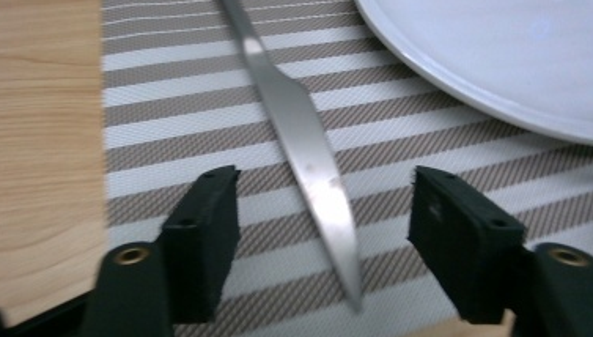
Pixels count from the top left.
The range from the camera to the spot at pixel (261, 38) is 0.18 m.
Between the spot at pixel (519, 48) and the spot at pixel (351, 334), the one closer to the camera is the spot at pixel (351, 334).
The spot at pixel (77, 229) is at a depth of 0.11 m.
Along the camera's viewing axis, the spot at pixel (241, 205) is 0.13 m out.
